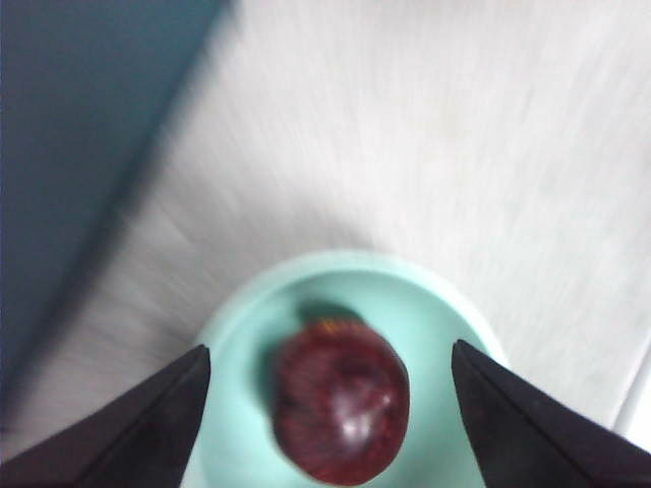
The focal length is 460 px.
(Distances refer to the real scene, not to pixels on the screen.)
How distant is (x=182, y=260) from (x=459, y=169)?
0.475ft

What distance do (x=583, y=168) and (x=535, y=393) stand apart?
0.185 metres

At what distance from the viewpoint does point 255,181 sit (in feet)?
0.749

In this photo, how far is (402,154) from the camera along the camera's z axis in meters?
0.234

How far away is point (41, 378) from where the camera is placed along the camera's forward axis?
0.705 ft

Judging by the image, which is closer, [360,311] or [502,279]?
[360,311]

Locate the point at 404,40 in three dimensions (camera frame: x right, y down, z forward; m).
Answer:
(0.036, -0.105, 0.238)

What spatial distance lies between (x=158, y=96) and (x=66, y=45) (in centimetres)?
5.1

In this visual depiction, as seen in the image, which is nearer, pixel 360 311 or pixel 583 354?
pixel 360 311

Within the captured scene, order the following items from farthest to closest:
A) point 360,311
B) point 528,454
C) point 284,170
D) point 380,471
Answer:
point 284,170 > point 360,311 > point 380,471 > point 528,454

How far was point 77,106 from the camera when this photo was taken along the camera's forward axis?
0.728 ft

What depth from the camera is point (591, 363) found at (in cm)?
23.0

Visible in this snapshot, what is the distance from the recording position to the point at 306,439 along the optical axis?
6.39 inches

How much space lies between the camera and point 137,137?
0.222 meters

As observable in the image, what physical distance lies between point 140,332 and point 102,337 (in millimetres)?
18

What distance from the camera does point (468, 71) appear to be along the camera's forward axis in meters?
0.239

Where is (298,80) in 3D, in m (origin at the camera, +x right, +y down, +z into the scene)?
(-0.017, -0.083, 0.233)
